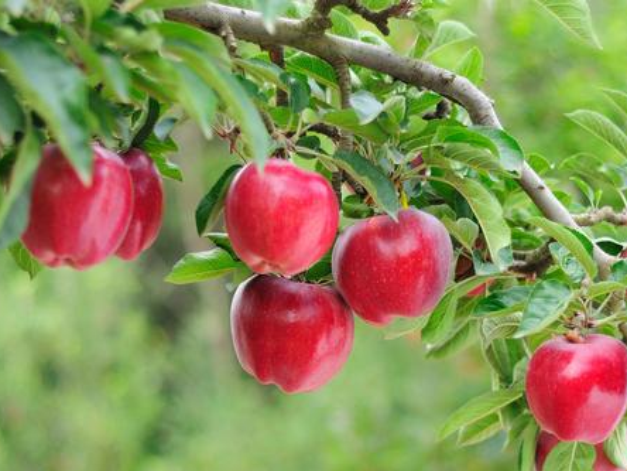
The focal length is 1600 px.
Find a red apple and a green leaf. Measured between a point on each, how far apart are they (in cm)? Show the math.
Red apple: pixel (78, 210), depth ≈ 98.7 cm
Green leaf: pixel (47, 89), depth ≈ 87.3 cm
Offset across the image ≈ 5.9 cm
Depth offset = 98.7 - 87.3 = 11.4 cm
Distance = √(offset across the image² + depth offset²) = √(5.9² + 11.4²) = 12.8 cm
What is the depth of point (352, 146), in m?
1.141
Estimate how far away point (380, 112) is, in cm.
109.7
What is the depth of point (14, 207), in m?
0.914
